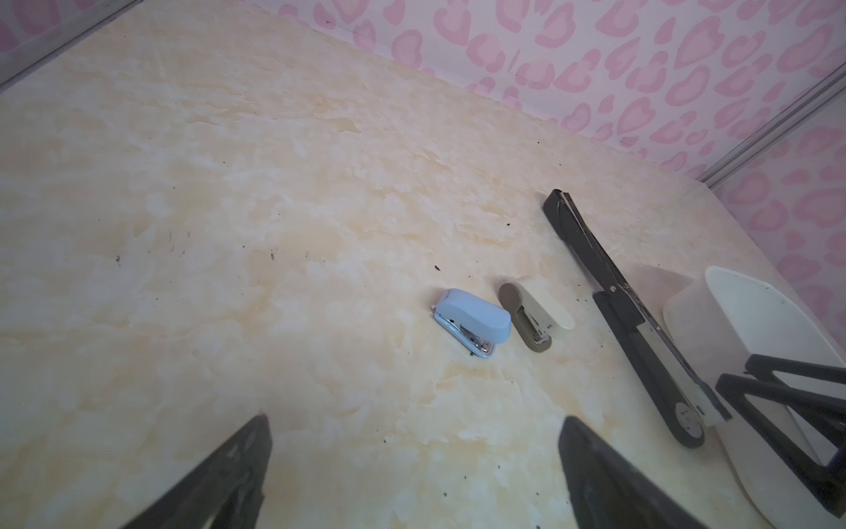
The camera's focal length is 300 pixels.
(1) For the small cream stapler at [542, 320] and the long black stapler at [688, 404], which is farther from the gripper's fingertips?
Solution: the long black stapler
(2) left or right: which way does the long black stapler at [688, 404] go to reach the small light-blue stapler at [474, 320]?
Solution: left
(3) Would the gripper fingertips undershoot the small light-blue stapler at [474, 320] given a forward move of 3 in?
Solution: yes
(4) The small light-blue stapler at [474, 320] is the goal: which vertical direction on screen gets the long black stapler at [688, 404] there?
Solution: up
